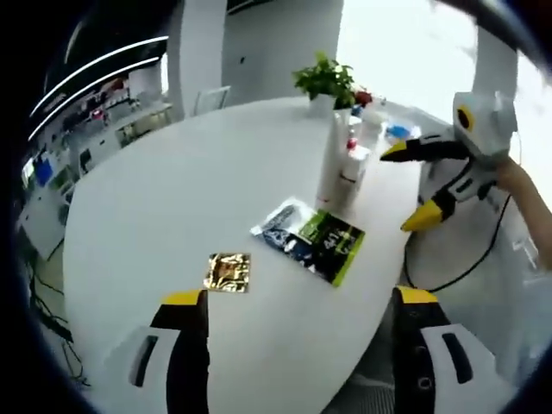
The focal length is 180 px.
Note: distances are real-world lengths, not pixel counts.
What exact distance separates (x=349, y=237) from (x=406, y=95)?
2.393 meters

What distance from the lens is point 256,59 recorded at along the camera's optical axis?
2.092 meters

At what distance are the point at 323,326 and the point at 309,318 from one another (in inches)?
0.84

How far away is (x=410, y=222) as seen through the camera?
16.4cm

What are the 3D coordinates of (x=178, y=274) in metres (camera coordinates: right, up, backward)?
(-0.172, -0.092, -0.222)

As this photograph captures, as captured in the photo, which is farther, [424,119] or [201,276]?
[424,119]

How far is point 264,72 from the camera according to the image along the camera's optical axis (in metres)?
2.218

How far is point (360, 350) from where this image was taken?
0.547 ft

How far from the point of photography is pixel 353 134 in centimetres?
27.9

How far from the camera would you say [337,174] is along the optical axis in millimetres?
281

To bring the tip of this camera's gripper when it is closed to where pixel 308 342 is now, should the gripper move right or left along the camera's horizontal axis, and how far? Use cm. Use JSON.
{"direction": "right", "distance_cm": 2.0}

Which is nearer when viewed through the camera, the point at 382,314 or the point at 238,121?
the point at 382,314

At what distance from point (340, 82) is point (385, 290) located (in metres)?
0.993

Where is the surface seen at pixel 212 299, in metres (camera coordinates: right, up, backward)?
(-0.107, -0.115, -0.205)

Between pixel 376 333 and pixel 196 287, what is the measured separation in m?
0.251

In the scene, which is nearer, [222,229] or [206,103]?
[222,229]

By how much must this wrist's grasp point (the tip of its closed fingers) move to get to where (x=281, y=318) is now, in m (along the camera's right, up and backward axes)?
(-0.012, -0.080, -0.074)

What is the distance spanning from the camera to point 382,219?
33.6 cm

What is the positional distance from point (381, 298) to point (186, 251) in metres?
0.305

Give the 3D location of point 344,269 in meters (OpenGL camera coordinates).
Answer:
(0.075, -0.083, -0.252)

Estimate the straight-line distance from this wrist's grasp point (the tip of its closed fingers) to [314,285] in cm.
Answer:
12.4

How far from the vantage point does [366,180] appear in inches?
17.10

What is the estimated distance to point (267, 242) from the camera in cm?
27.8

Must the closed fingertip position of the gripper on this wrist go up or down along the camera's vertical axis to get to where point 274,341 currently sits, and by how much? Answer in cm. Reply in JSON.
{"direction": "down", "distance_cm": 10.1}

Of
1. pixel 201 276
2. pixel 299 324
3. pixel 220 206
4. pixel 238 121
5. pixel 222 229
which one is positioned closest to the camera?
pixel 299 324

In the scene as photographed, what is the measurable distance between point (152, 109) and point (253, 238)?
109.54 inches

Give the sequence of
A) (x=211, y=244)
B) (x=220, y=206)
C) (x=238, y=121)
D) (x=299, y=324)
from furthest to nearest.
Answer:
(x=238, y=121) > (x=220, y=206) > (x=211, y=244) > (x=299, y=324)
